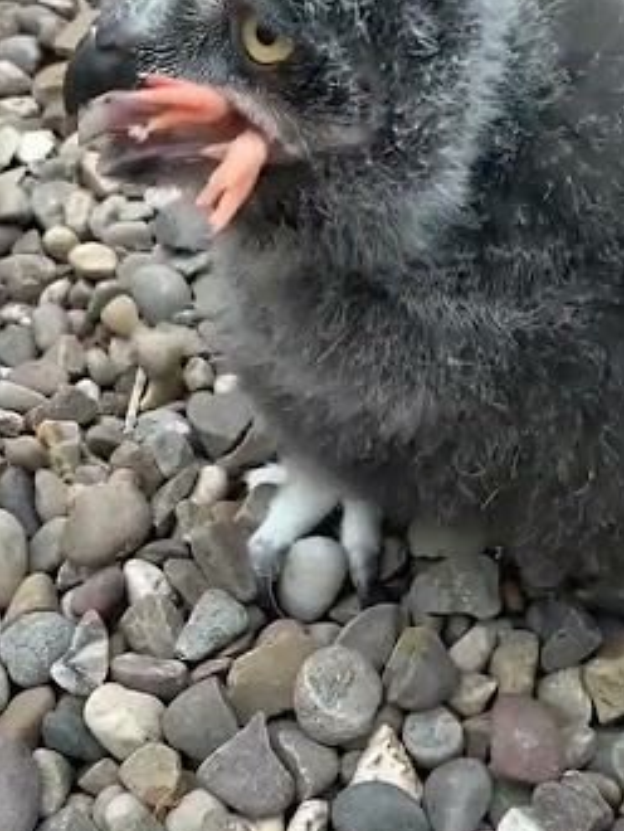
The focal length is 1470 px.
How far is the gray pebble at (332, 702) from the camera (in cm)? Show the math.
Endpoints: (337, 643), (337, 747)
True size ≈ 2.6 cm
Size in pixels = 747 - 643 = 104 px
Distance from the camera = focal length × true size / size in pixels = 1470 × 2.6 / 104 = 36.8 cm
